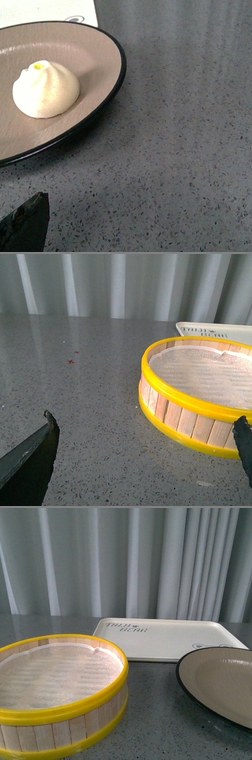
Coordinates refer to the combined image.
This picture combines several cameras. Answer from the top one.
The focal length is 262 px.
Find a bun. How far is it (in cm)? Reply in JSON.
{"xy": [46, 90], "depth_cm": 21.3}
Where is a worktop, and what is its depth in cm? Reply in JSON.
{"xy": [212, 112], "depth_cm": 24.9}
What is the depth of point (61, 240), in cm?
17.9
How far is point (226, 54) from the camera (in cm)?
31.5
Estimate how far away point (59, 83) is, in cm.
21.7
